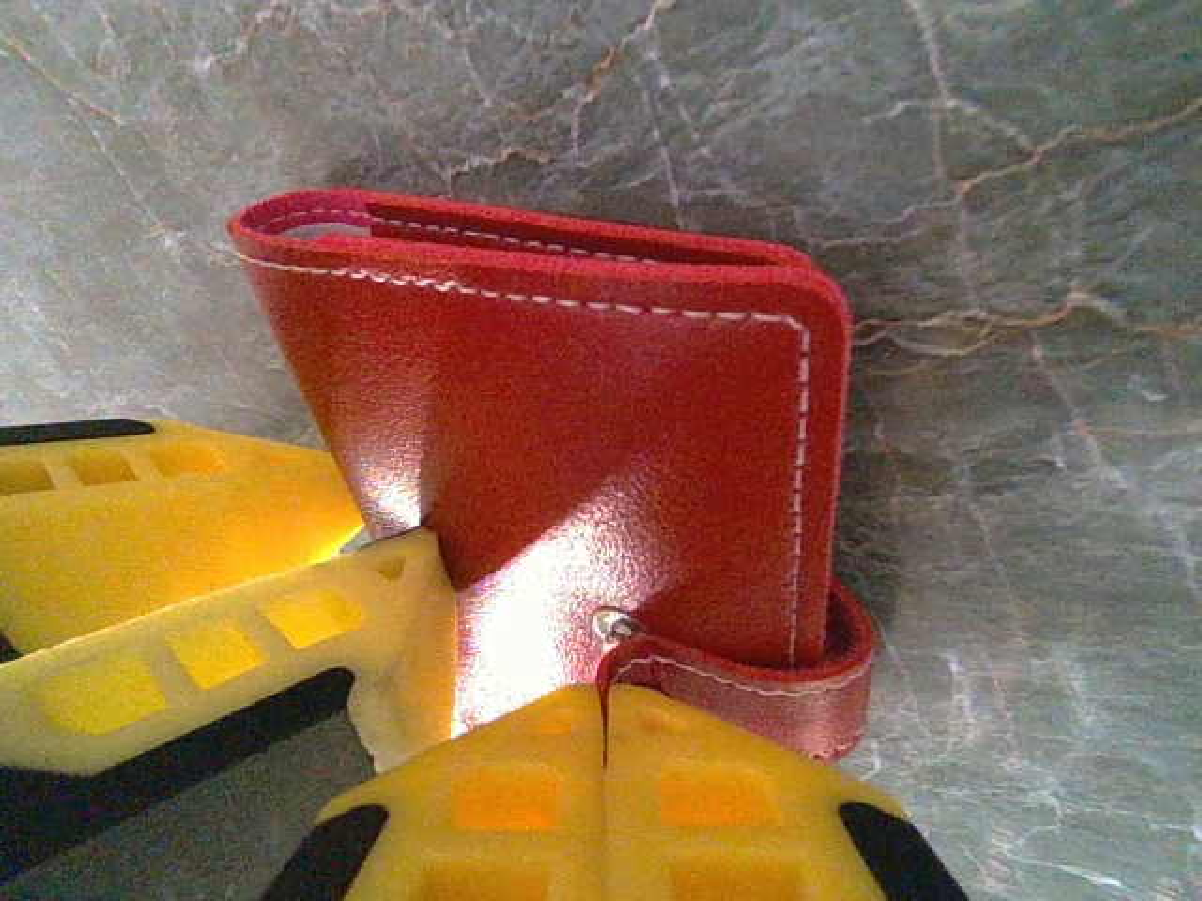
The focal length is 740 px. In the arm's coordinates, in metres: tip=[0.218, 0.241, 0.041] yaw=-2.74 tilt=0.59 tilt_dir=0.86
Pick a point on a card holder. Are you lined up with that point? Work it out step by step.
Card holder: at (566, 432)
Spot straight below the gripper: (645, 667)
Offset right in the picture: about -0.012 m
Offset up in the picture: about 0.036 m
Picture right, in the arm's axes = (cos(yaw), sin(yaw)) = (cos(-2.74), sin(-2.74)) = (-0.920, -0.391)
Picture up, in the arm's axes = (-sin(yaw), cos(yaw)) = (0.391, -0.920)
Move = offset right * picture right + offset up * picture up = -0.012 * (-0.920, -0.391) + 0.036 * (0.391, -0.920) = (0.025, -0.028) m
Target = tip + move = (0.218, 0.241) + (0.025, -0.028) = (0.243, 0.213) m
Length of the move = sqrt(0.025^2 + (-0.028)^2) = 0.038 m
Lined up (within 0.02 m)? 0.038 >= 0.02, so no
